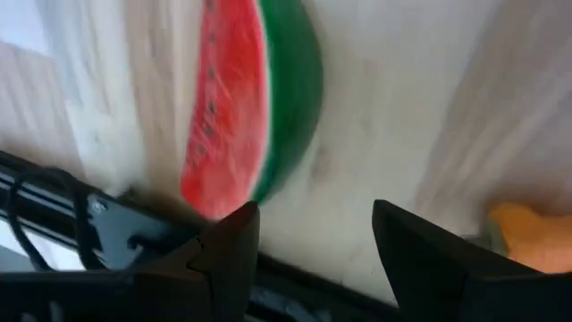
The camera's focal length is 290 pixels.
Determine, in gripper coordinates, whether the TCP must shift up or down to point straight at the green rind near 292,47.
up
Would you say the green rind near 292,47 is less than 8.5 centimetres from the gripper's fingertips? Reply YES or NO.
YES
